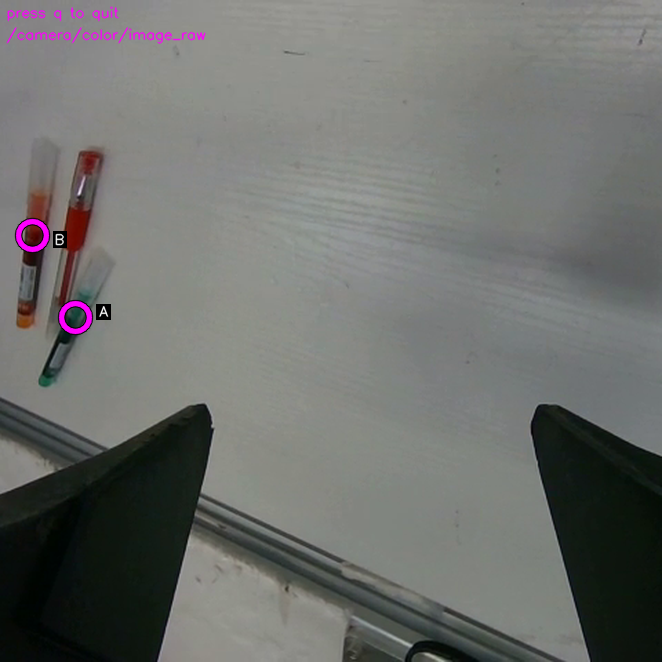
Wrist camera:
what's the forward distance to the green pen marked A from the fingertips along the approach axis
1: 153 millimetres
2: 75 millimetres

1

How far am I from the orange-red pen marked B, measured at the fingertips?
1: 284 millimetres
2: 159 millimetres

1

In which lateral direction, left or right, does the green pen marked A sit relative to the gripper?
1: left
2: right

1

